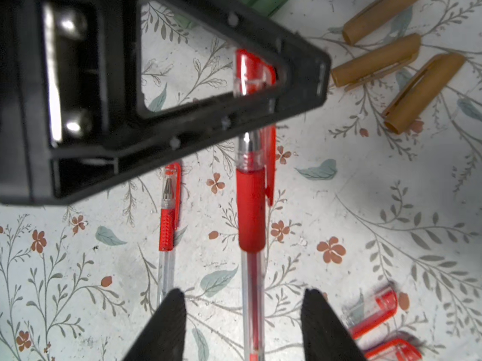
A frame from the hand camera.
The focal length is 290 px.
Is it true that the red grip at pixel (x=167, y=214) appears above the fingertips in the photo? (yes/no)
Yes
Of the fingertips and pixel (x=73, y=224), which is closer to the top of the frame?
Pixel (x=73, y=224)
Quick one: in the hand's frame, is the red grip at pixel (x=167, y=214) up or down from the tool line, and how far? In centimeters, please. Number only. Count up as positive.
-5.5
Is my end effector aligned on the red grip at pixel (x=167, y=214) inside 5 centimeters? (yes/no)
No
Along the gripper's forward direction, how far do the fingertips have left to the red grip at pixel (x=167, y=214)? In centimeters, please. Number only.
11.0
